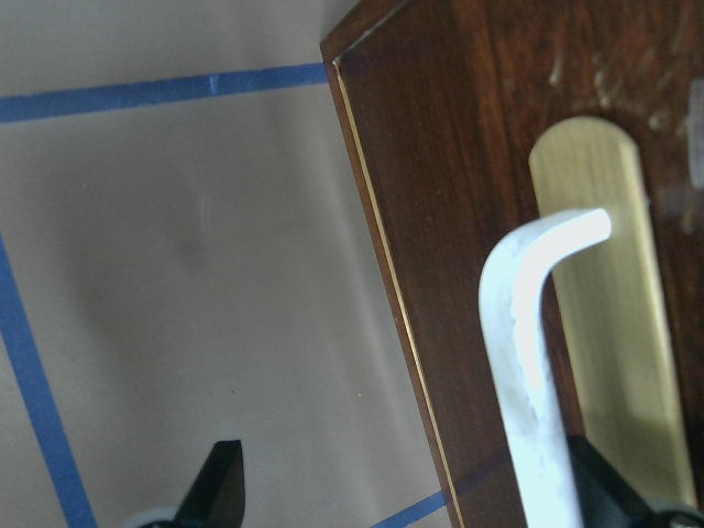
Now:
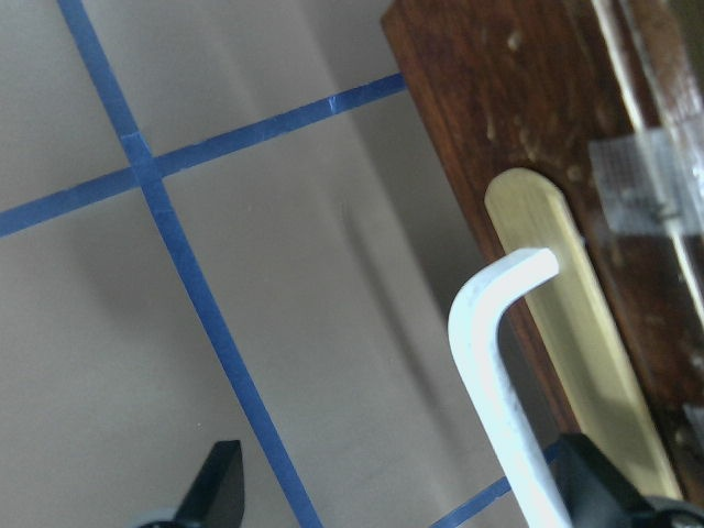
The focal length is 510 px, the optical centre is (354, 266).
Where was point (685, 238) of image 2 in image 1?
moved
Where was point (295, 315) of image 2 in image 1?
[121, 321]
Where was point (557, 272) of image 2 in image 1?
moved
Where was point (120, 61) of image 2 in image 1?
out of view
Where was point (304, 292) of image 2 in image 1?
[138, 295]
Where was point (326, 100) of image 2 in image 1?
[206, 77]
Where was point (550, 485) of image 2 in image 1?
moved
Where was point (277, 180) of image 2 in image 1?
[127, 159]
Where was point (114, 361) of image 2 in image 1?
out of view
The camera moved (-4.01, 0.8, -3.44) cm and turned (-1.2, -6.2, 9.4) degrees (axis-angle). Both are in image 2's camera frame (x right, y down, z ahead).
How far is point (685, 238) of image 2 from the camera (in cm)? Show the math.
Same point in image 1: it moved, so can't triangulate
Depth by eye ~ 12.2 cm
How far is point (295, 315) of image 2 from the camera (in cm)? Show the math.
Same point in image 1: (121, 321)
Lens distortion: small
With the camera's turn undone = (121, 321) rotated by (1.2, 6.2, -9.4) degrees = (196, 340)
Disparity in x = 196 - 295 = -99 px
Pixels from centre = 196 - 354 = -158 px
Depth = (focal length * move right - pixels from centre * move ahead) / disparity = (510 * (-4.01) - (-158) * (-3.44)) / (-99) = (-2045.1 - 543.52) / (-99) = -2588.62 / (-99) = 26.1 cm
